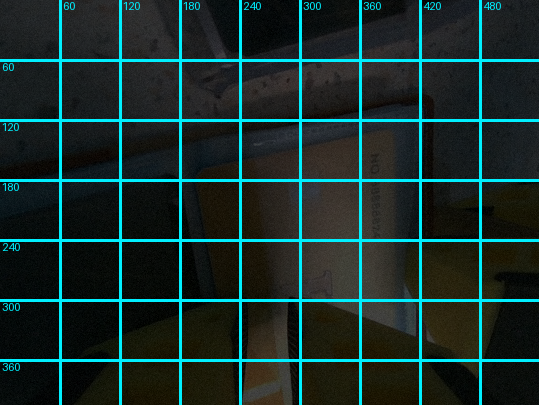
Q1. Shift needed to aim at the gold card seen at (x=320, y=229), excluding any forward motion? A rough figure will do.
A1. right 1 cm / up 2 cm

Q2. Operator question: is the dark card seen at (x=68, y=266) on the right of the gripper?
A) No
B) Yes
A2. A)

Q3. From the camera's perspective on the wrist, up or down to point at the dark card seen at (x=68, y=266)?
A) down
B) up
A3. B)

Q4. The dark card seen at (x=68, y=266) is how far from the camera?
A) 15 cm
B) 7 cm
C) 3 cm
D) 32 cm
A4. B)

